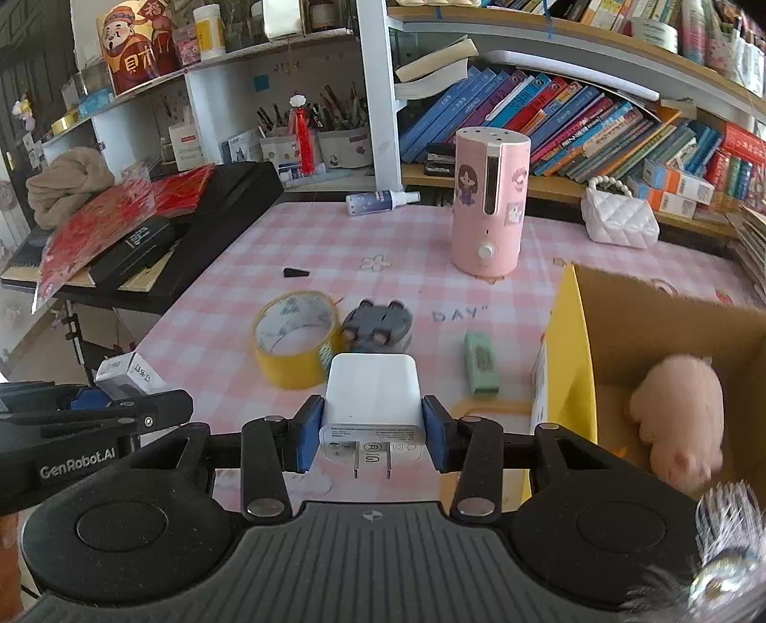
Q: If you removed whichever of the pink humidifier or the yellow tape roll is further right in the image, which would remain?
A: the yellow tape roll
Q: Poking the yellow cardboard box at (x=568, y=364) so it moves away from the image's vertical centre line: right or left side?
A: left
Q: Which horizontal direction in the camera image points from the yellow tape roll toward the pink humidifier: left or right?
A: right
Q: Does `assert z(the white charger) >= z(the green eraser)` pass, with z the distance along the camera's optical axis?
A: no
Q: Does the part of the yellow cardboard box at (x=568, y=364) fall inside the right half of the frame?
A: yes
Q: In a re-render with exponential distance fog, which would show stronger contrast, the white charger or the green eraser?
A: the white charger
